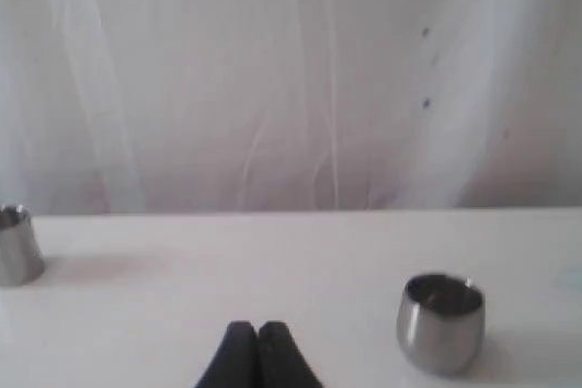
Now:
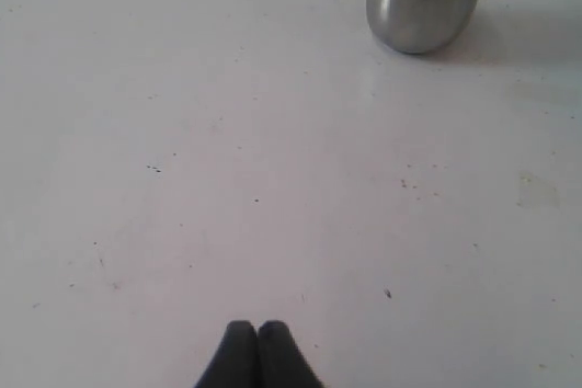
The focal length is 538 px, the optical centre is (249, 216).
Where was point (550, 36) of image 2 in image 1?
[552, 355]
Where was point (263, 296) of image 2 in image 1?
out of view
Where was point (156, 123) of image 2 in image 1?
out of view
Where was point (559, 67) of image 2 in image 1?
[562, 387]
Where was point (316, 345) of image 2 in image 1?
out of view
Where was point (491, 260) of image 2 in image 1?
out of view
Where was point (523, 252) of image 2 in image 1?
out of view
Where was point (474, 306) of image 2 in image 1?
out of view
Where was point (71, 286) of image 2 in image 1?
out of view
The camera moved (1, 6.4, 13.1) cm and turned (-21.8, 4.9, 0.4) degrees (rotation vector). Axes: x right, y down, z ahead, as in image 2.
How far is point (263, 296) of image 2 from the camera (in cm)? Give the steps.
Match in image 1: out of view, so can't triangulate
Depth by eye ≈ 26.6 cm
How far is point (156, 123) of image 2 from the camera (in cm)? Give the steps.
Match in image 1: out of view, so can't triangulate
Depth by eye ≈ 34.9 cm
